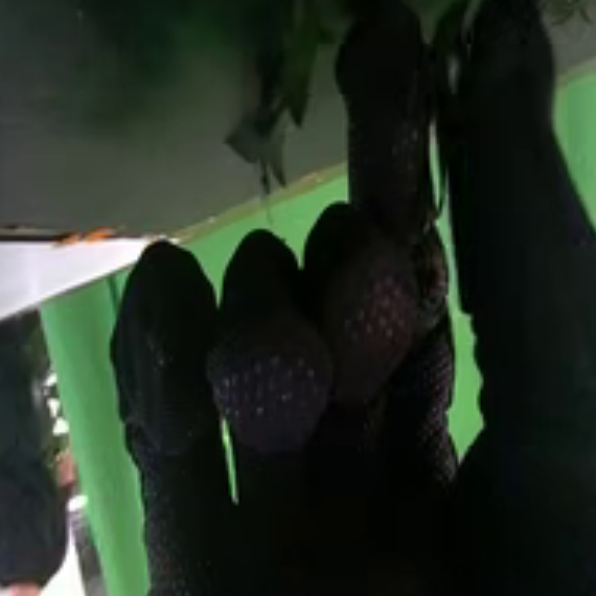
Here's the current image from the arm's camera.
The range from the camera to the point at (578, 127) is 1165 millimeters.
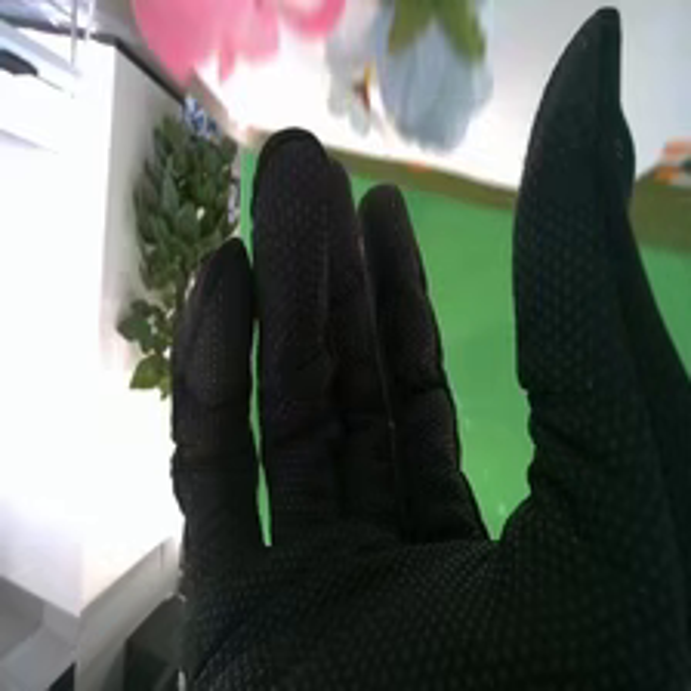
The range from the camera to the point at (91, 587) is 2554 millimeters.
